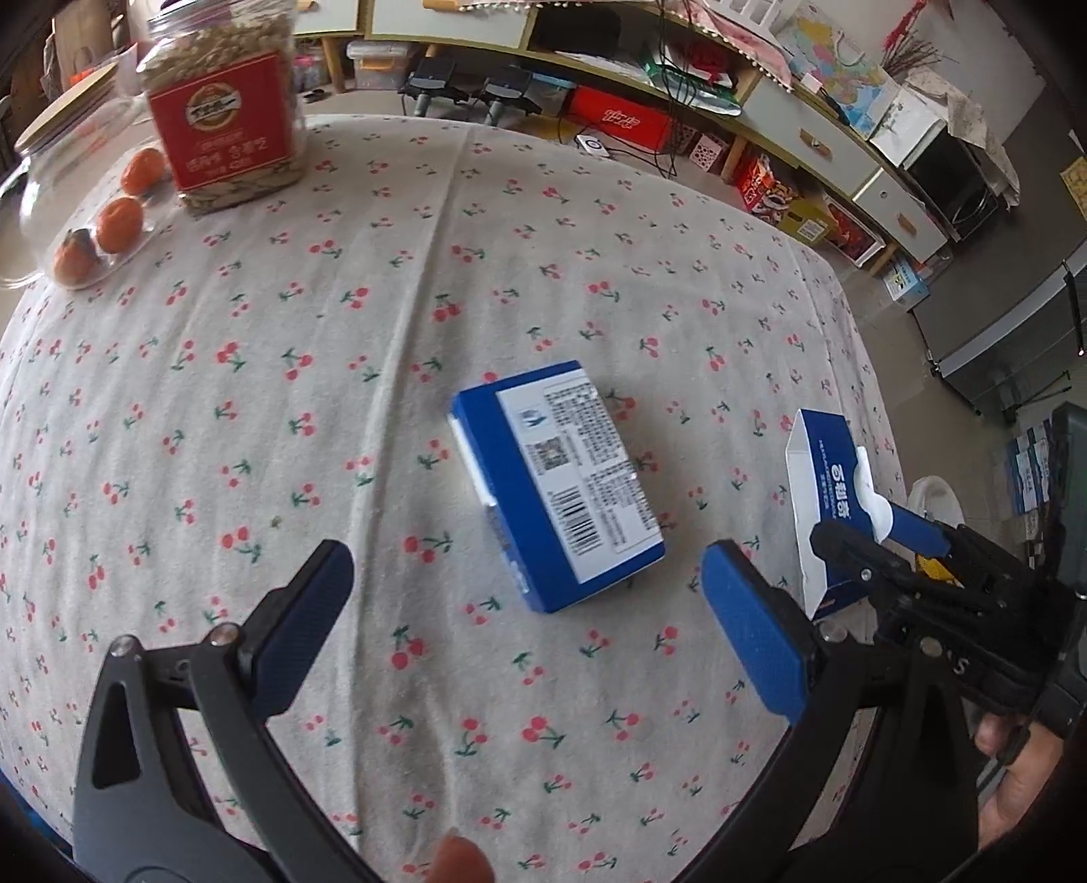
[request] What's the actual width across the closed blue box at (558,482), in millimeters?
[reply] about 60 mm
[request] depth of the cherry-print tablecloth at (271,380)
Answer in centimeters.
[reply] about 16.0 cm
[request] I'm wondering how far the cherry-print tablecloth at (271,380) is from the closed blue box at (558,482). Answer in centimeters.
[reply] about 13.2 cm
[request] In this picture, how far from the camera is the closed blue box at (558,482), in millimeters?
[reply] about 155 mm
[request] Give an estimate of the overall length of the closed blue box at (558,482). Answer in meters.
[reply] about 0.089 m
